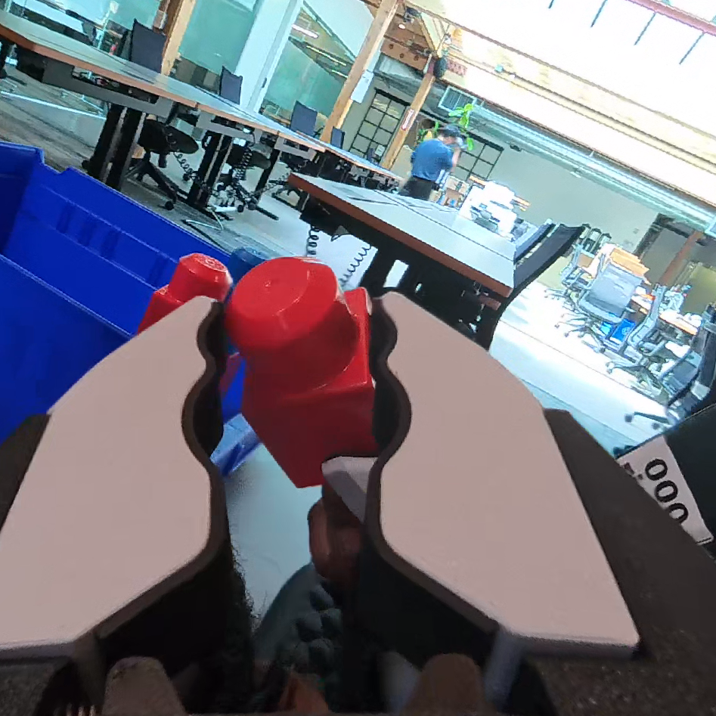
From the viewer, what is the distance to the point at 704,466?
22.4 cm

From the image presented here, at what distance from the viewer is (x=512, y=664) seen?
0.065m

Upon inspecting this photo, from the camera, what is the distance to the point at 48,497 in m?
0.076

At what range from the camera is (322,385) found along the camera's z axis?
0.131 metres

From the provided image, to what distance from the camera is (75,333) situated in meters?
0.257

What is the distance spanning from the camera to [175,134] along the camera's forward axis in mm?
3790

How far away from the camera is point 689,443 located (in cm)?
23.0
